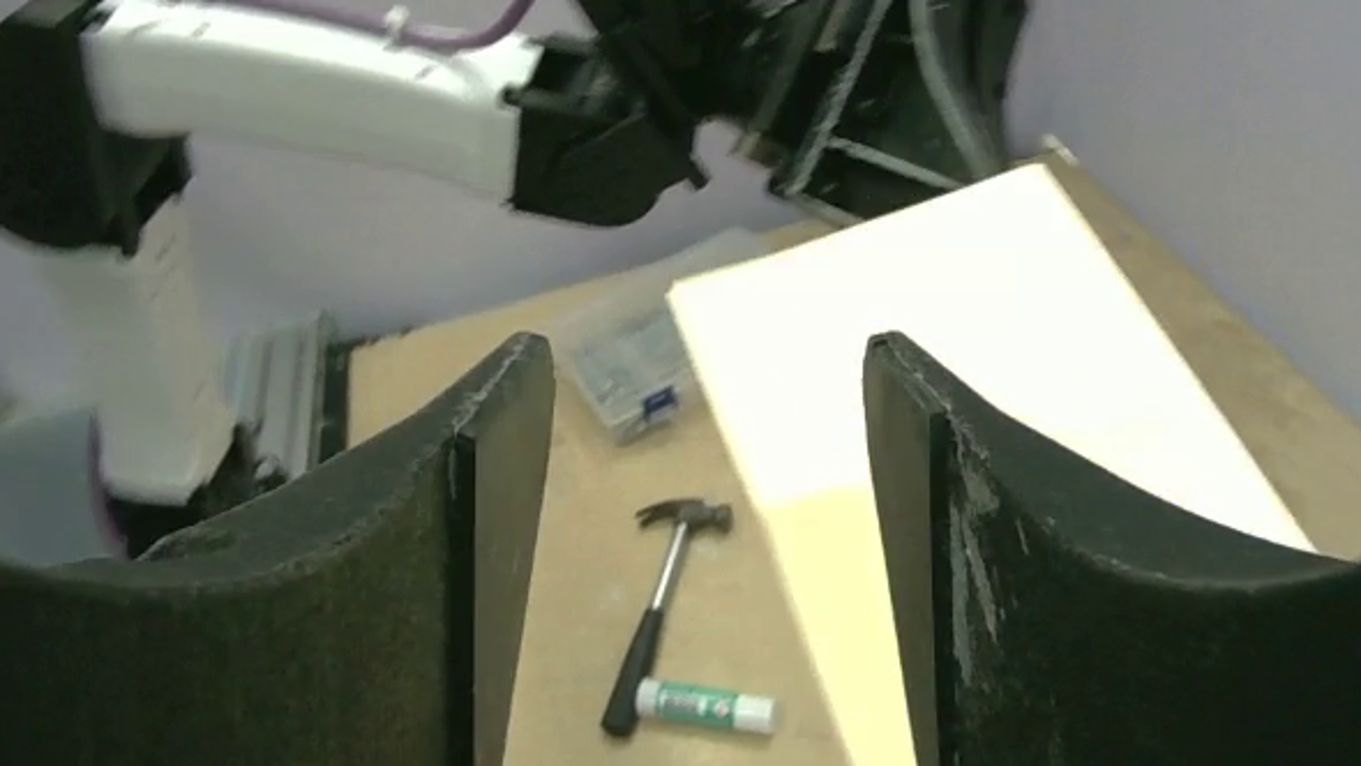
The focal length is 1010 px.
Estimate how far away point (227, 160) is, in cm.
83.0
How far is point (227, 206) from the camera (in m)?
0.85
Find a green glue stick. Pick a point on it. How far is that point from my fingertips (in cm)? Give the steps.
Where the fingertips would meet: pixel (706, 422), depth ≈ 14.8 cm
Green glue stick: pixel (670, 702), depth ≈ 58.3 cm
Forward = object depth - fingertip depth = 58.3 - 14.8 = 43.5 cm
Right of the fingertips ≈ -2.7 cm
Down from the fingertips ≈ 24.1 cm
Straight-line distance = √(forward² + right² + down²) = √(43.5² + (-2.7)² + 24.1²) = 49.8 cm
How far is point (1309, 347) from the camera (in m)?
0.72
